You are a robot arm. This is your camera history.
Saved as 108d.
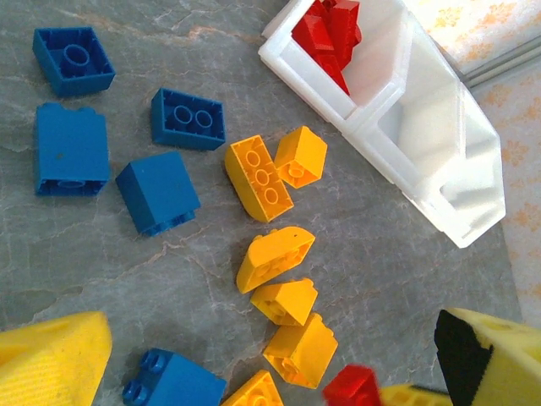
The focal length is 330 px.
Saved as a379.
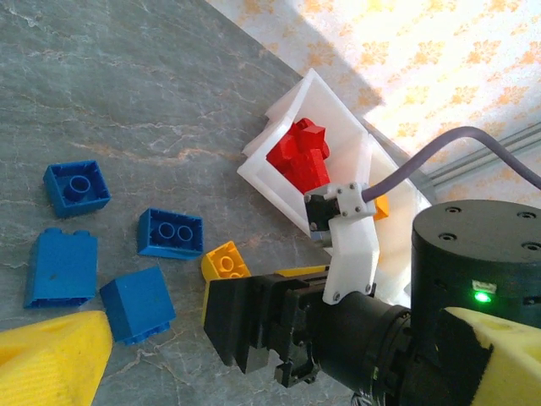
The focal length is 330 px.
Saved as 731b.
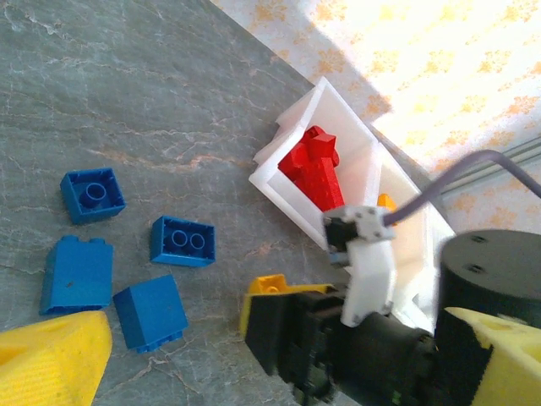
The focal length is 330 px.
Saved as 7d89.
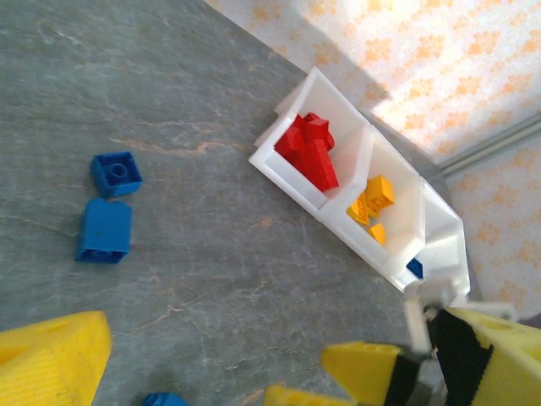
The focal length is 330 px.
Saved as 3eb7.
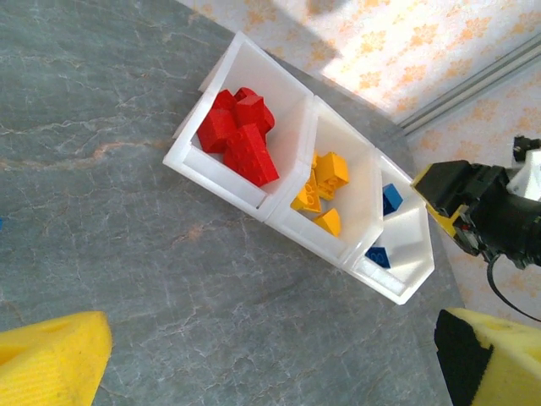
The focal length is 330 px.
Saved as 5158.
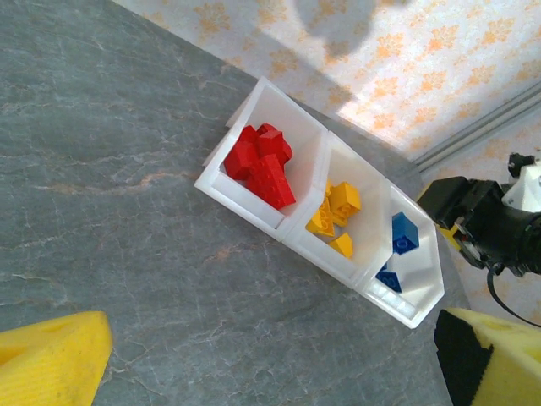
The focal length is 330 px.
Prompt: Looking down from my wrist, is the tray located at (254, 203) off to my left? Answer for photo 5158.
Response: yes

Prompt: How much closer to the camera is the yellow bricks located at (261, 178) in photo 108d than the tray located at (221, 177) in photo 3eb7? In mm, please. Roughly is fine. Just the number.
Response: 63

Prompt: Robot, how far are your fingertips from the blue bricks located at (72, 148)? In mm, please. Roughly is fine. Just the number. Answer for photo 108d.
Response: 141

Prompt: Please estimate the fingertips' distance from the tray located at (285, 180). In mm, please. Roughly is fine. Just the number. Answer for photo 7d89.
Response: 306

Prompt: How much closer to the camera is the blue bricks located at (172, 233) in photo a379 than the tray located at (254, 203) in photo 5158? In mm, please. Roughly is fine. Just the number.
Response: 109

